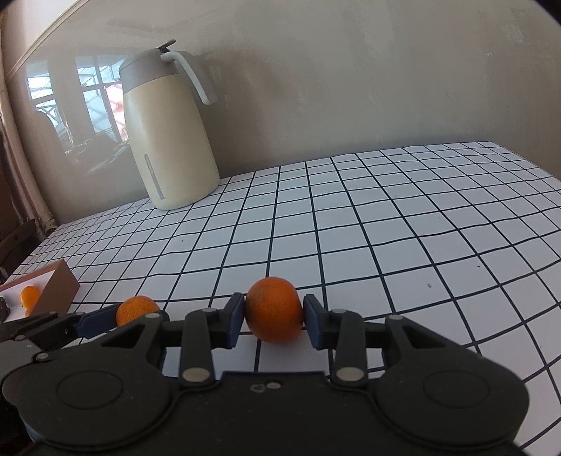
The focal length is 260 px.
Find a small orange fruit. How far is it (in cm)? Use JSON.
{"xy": [273, 307], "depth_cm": 12.7}
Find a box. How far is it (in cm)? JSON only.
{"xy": [59, 285], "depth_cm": 23.5}
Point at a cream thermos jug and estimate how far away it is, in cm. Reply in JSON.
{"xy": [172, 152], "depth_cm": 36.5}
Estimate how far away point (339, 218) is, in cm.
27.7
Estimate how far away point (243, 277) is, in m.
0.232
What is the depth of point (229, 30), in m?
0.362
